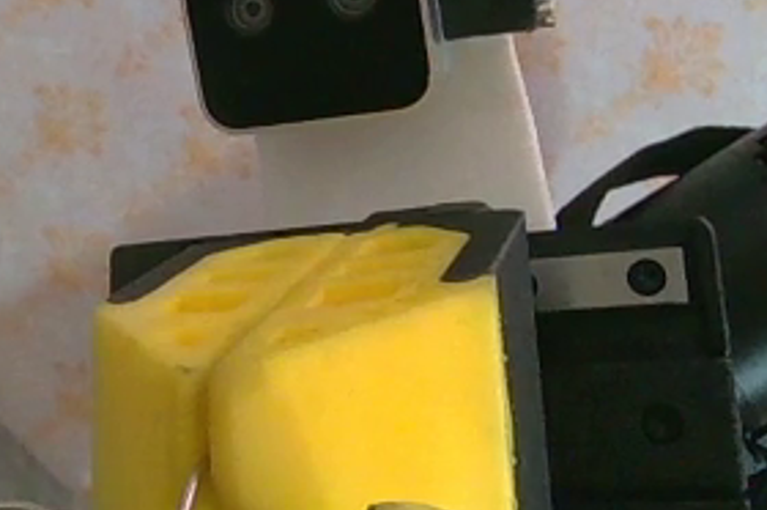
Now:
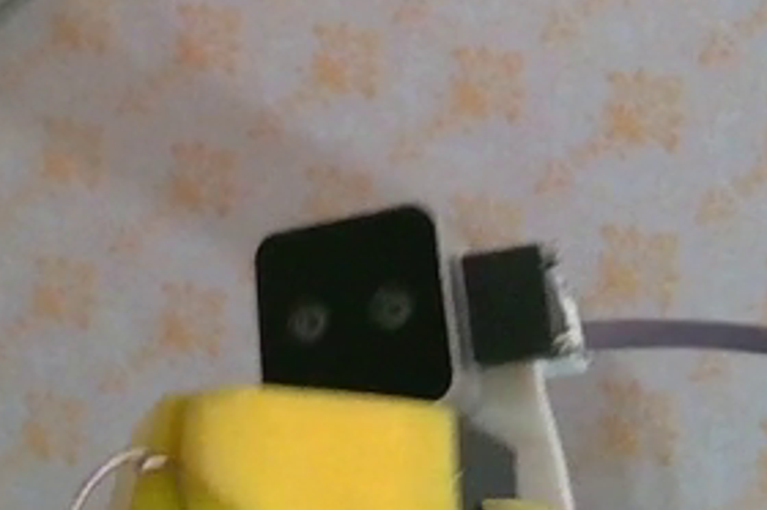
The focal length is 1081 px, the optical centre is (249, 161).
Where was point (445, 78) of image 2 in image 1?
out of view
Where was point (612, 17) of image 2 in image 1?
out of view
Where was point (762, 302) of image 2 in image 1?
out of view
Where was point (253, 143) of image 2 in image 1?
out of view
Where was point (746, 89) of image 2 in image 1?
out of view
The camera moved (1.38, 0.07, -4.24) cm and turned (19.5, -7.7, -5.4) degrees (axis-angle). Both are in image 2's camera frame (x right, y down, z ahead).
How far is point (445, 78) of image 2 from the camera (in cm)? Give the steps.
In image 1: out of view, so can't triangulate
Estimated depth ≈ 68.7 cm
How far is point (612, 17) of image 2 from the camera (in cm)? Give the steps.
In image 1: out of view, so can't triangulate
Estimated depth ≈ 66.3 cm
